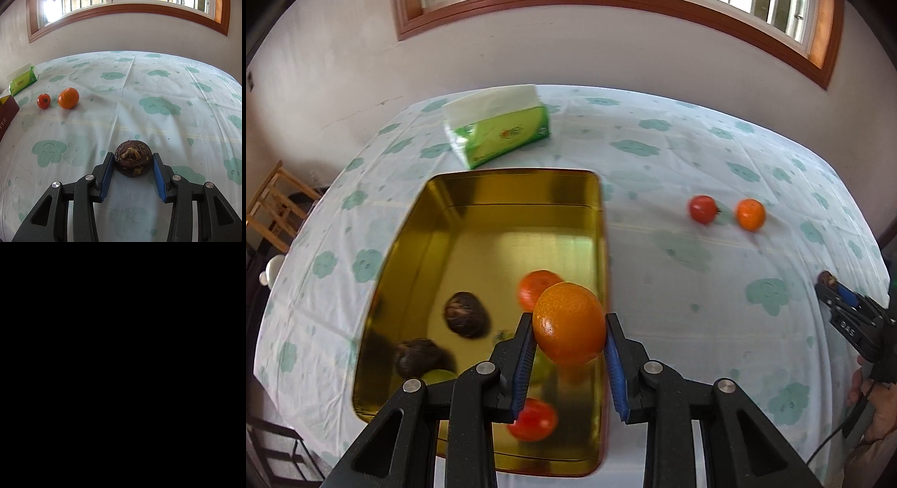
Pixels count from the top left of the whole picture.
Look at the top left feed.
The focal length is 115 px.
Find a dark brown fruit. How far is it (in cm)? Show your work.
Position in the image: (133, 161)
Opposite edges: (116, 162), (151, 153)
Apparent size = √((151 - 116)² + (162 - 153)²) = 36 px
True size ≈ 3.6 cm
Distance = focal length · true size / apparent size = 115 · 3.6 / 36 = 11.5 cm
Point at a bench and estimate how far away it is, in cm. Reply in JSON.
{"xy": [150, 89], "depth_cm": 21.9}
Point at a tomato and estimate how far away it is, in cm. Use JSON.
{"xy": [43, 100], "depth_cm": 17.3}
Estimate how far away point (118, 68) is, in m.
0.292
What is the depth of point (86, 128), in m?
0.155
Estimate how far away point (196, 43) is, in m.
0.477
